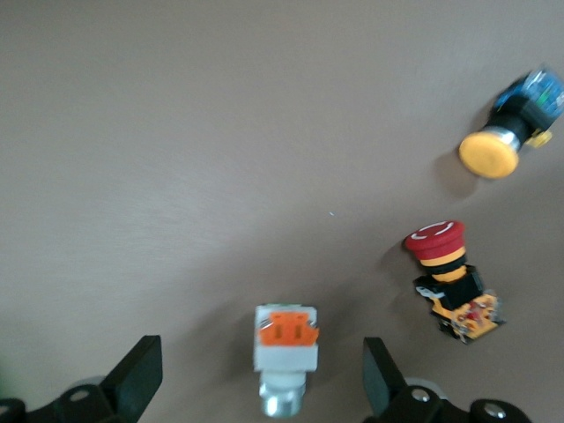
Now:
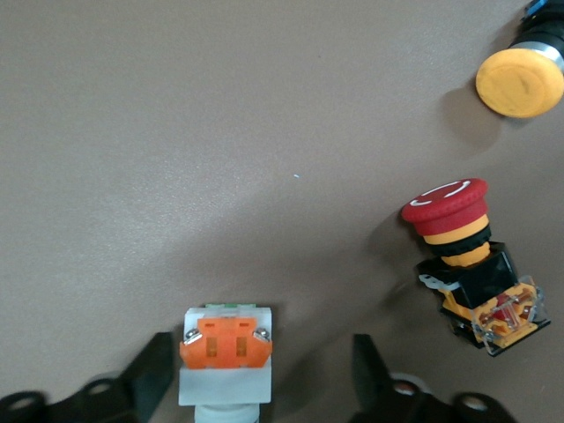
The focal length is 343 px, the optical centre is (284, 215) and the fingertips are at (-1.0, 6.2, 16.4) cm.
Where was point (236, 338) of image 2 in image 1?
[295, 326]
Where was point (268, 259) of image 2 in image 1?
[307, 271]
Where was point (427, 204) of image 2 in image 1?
[423, 239]
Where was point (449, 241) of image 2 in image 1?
[438, 264]
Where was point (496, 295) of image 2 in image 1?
[468, 302]
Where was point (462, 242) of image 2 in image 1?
[446, 265]
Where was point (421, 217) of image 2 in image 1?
[419, 247]
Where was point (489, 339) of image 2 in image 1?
[464, 333]
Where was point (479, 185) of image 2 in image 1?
[459, 226]
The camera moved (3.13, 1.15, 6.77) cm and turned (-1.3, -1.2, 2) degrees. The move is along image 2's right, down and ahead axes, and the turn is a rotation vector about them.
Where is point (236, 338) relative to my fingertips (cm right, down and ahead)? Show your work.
In image 1: (295, 326)
Lens distortion: small
Corrected for the turn = (295, 326) rotated by (1.3, 1.2, -2) degrees = (306, 317)
Shift in x = 306 - 236 = 70 px
Pixels from centre = 306 - 284 = 22 px
Depth = (focal length * move right - pixels from centre * move ahead) / shift = (343 * 3.13 - 22 * 6.77) / 70 = (1073.59 - 148.94) / 70 = 924.65 / 70 = 13.2 cm
Right of the camera = (x - centre x) * depth / focal length = (236 - 284) * 13.2 / 343 = -1.8 cm
Down from the camera = (y - centre y) * depth / focal length = (338 - 215) * 13.2 / 343 = 4.7 cm
Offset = (right, down, depth) - fingertips = (-1.8, 4.7, 13.2) - (-1.0, 6.2, 16.4) = (-0.8, -1.5, -3.2) cm
Between the fingers? maybe
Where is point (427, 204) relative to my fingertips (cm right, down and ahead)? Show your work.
In image 1: (423, 239)
Lens distortion: small
Corrected for the turn = (423, 239) rotated by (1.3, 1.2, -2) degrees = (432, 226)
Shift in y = 226 - 204 = 22 px
Pixels from centre = 226 - 215 = 11 px
Depth = (focal length * move down - pixels from centre * move ahead) / shift = (343 * 1.15 - 11 * 6.77) / 22 = (394.45 - 74.47) / 22 = 319.98 / 22 = 14.5 cm
Right of the camera = (x - centre x) * depth / focal length = (427 - 284) * 14.5 / 343 = 6.0 cm
Down from the camera = (y - centre y) * depth / focal length = (204 - 215) * 14.5 / 343 = -0.5 cm
Offset = (right, down, depth) - fingertips = (6.0, -0.5, 14.5) - (-1.0, 6.2, 16.4) = (7.0, -6.7, -1.9) cm
Between the fingers? no
